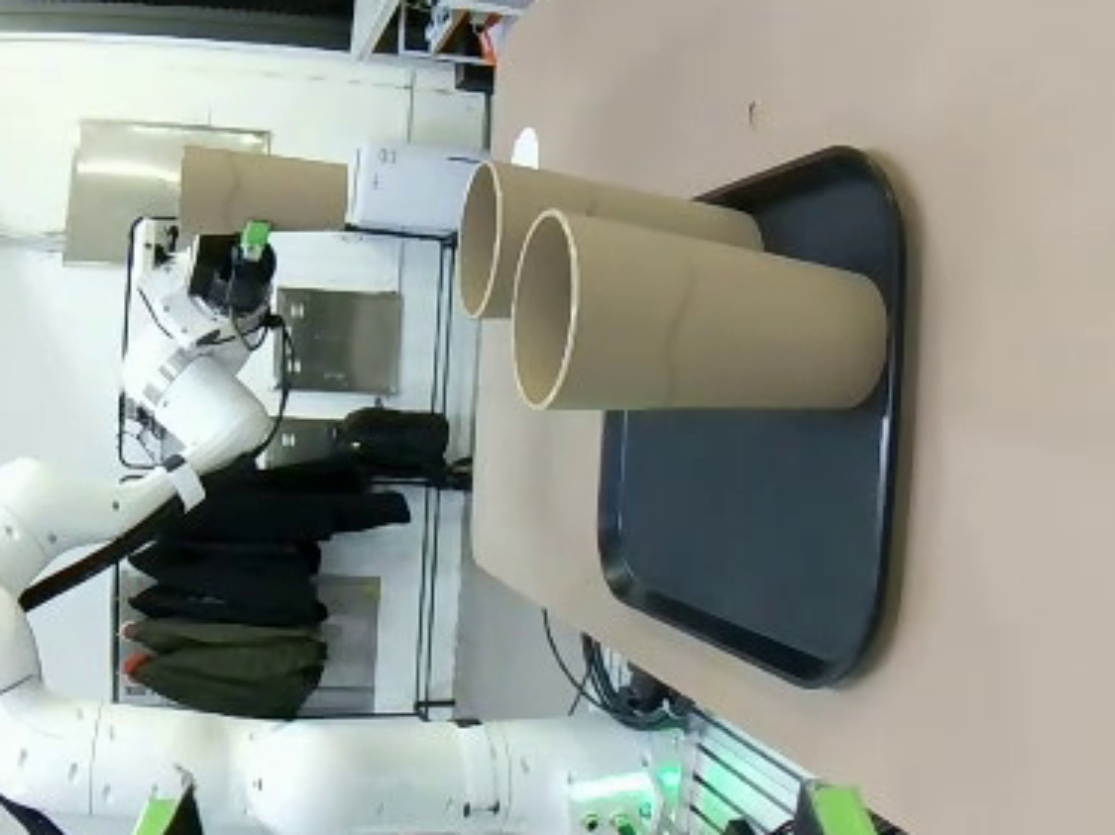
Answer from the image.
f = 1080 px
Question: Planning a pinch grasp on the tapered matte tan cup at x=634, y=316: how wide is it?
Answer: That'd be about 2.8 in.

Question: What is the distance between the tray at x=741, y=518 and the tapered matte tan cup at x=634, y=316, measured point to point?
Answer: My estimate is 8.6 in.

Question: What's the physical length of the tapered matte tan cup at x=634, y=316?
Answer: That's around 6.7 in.

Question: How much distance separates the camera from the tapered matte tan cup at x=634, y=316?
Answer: Looks like 16.5 in.

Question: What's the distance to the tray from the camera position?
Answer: Its depth is about 23.7 in.

